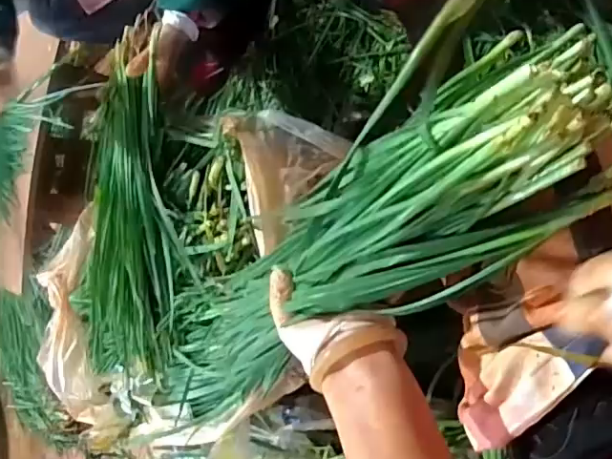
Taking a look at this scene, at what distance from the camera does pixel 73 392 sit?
837mm

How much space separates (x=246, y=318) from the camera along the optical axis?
1.814ft

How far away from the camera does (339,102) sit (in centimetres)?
103.5

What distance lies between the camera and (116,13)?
0.902 metres

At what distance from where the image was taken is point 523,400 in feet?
1.232

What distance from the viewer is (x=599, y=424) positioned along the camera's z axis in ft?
1.148

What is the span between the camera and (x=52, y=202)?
174.0 cm

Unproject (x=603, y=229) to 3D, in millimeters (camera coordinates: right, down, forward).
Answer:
(200, -2, 362)

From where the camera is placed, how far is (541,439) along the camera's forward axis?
1.238 feet

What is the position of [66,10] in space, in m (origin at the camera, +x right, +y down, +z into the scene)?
(-0.410, -0.353, 0.859)

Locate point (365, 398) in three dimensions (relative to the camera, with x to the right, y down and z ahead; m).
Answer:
(0.037, 0.112, 0.381)

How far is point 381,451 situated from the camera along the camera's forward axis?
1.195 feet
